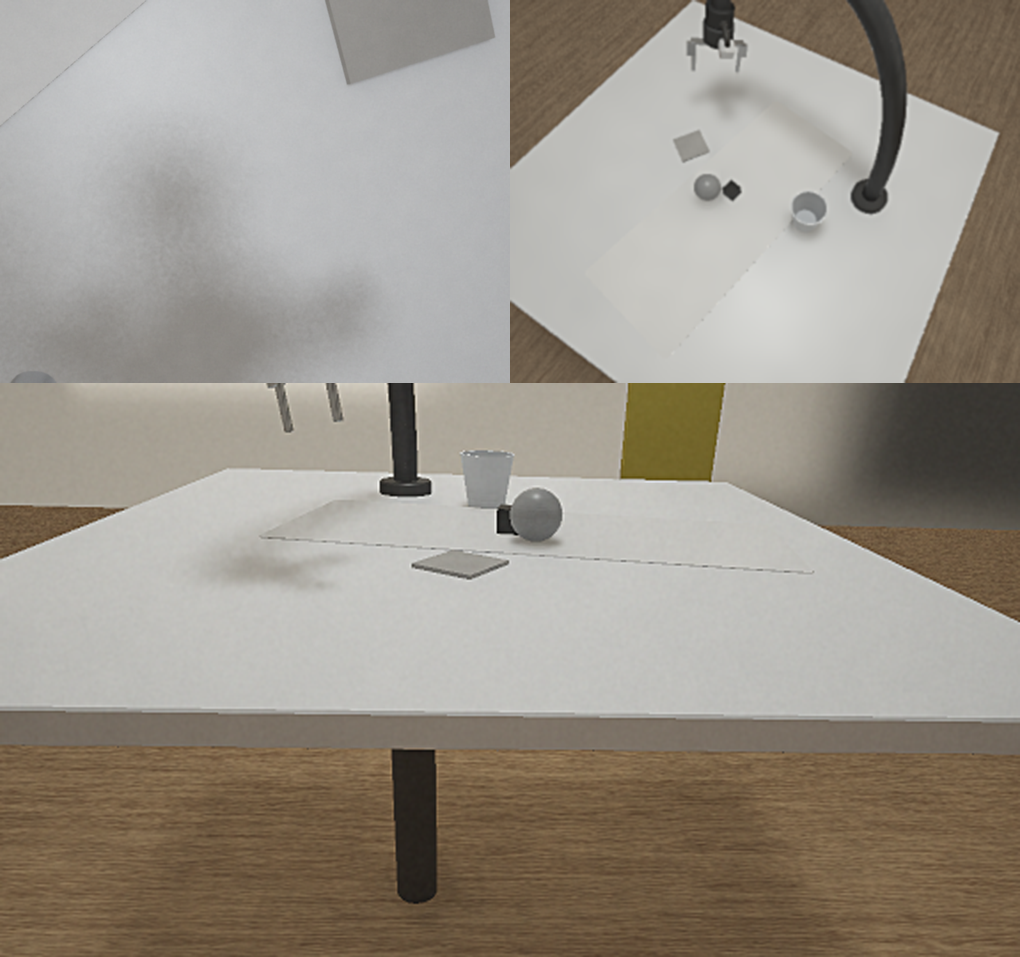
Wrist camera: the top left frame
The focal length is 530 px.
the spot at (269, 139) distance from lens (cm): 25
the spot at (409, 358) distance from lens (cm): 28
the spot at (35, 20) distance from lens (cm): 22
